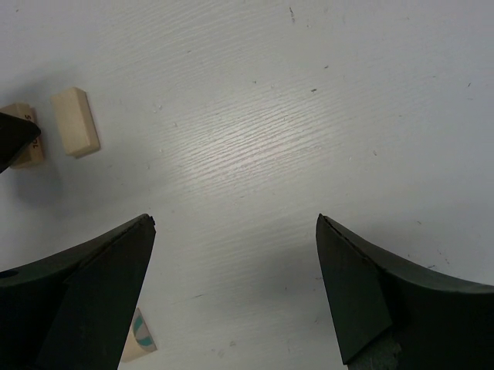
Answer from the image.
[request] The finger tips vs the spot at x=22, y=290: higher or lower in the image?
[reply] higher
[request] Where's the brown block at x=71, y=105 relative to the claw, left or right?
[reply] left
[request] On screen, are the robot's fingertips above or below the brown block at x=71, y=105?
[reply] below
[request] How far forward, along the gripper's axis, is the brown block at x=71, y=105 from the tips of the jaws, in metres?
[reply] 0.157
